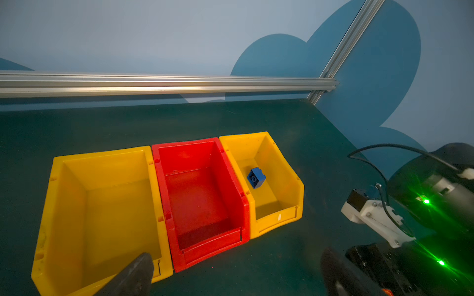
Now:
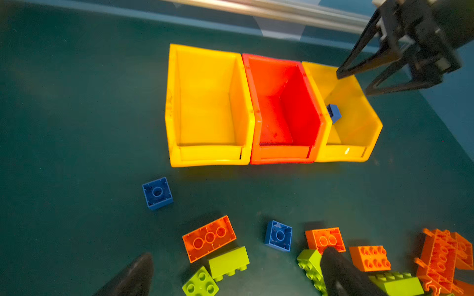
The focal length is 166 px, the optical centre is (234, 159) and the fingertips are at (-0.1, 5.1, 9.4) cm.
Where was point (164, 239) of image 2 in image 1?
out of view
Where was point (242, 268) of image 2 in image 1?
out of view
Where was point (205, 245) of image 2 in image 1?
out of view
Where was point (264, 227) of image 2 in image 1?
out of view
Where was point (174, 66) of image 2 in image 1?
[56, 188]
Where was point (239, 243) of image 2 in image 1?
out of view
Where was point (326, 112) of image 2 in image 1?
[248, 188]
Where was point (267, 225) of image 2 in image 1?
out of view
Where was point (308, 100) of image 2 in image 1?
[230, 179]
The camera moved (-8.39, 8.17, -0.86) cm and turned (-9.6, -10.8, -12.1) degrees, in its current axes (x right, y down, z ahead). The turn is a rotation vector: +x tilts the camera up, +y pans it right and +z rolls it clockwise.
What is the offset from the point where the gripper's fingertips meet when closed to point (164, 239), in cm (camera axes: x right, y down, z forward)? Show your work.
Same point in image 1: out of view, so can't triangulate
Estimated depth ~ 22.3 cm
Right of the camera ~ -9.4 cm
Down from the camera ~ 10.0 cm
Offset = (right, down, depth) - fingertips = (-9.4, 10.0, 22.3) - (-0.1, 5.1, 9.4) = (-9.3, 4.9, 12.9) cm
Between the fingers? no
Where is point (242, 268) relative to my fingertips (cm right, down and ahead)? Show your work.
Same point in image 1: out of view, so can't triangulate
Estimated depth ~ 20.9 cm
Right of the camera ~ 1.1 cm
Down from the camera ~ 12.7 cm
Offset = (right, down, depth) - fingertips = (1.1, 12.7, 20.9) - (-0.1, 5.1, 9.4) = (1.2, 7.6, 11.5) cm
Between the fingers? no
